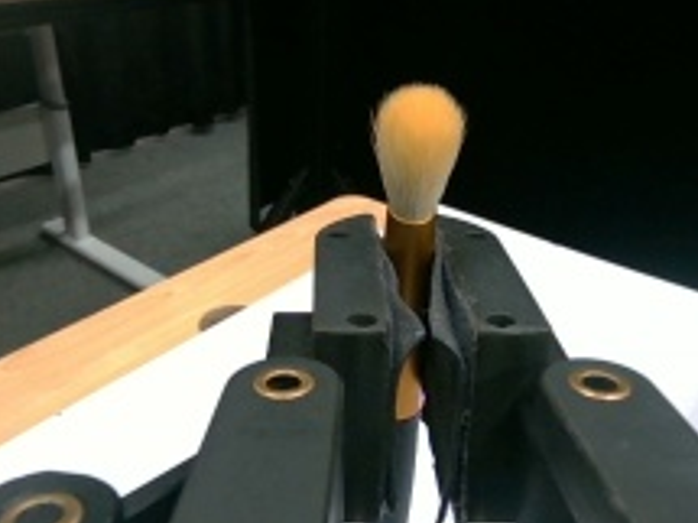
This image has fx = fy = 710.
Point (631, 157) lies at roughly 102.6 cm from the camera.
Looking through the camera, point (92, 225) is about 203.6 cm away.
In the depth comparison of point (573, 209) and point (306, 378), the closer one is point (306, 378).
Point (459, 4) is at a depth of 116.9 cm.
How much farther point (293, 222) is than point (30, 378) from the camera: 21.9 cm.
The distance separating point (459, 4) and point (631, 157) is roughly 37.9 cm.
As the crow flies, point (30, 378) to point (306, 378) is 43.3 cm.
